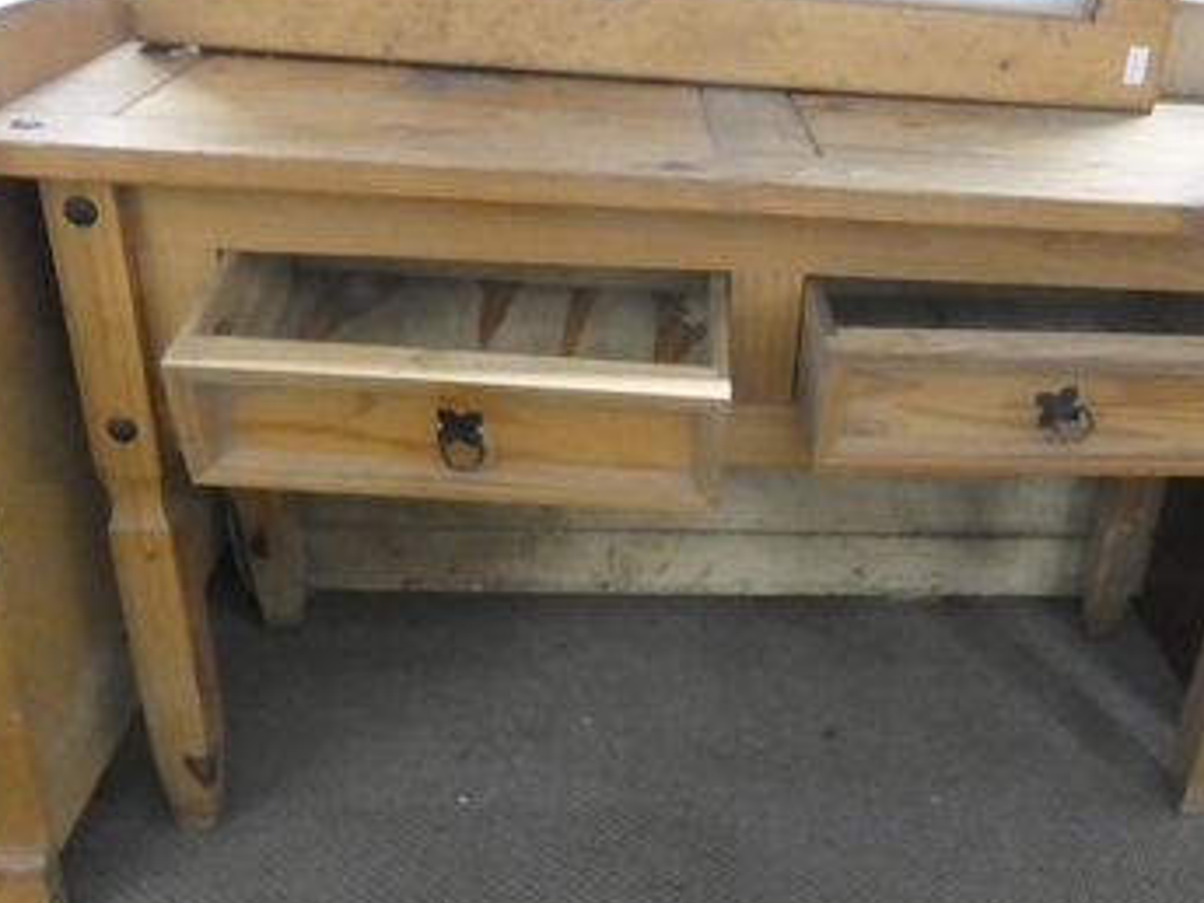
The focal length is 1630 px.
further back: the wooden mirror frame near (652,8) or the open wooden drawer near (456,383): wooden mirror frame
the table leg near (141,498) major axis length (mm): 567
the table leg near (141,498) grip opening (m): 0.07
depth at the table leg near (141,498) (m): 1.44
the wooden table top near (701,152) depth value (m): 1.39
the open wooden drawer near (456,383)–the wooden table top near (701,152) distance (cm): 29
